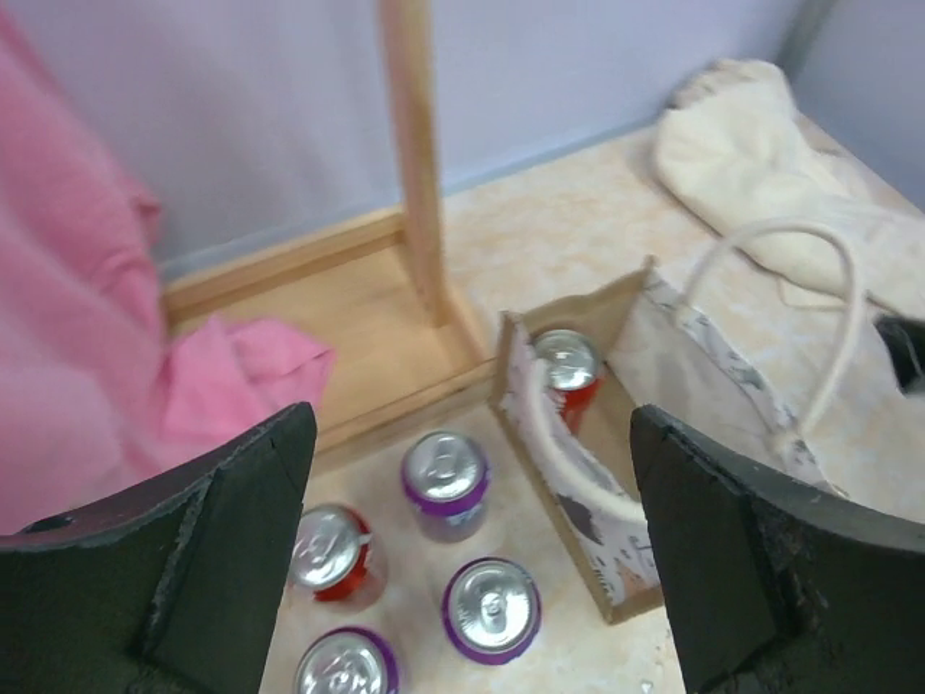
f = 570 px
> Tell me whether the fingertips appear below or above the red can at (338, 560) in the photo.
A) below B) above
B
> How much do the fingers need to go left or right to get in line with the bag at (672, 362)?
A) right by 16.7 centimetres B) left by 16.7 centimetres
A
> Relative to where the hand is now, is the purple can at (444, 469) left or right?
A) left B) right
A
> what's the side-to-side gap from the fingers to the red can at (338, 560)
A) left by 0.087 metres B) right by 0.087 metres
A
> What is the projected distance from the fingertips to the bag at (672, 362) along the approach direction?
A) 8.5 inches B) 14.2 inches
A
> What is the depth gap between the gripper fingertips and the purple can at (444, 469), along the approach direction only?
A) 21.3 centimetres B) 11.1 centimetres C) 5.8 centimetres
B
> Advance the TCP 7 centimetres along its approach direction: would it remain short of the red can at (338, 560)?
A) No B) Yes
A
